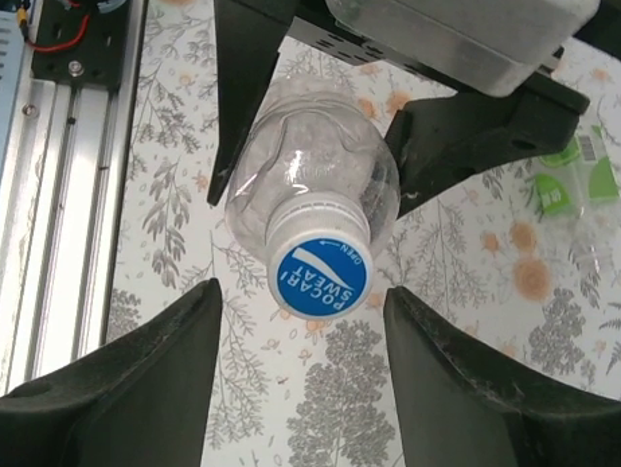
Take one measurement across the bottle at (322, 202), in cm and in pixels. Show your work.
Actual span ≈ 6.3 cm
Edges: (236, 170), (391, 228)
Apparent span = √((391 − 236)² + (228 − 170)²) = 165 px
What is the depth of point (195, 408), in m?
0.115
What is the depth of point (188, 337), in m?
0.107
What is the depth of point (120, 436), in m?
0.070
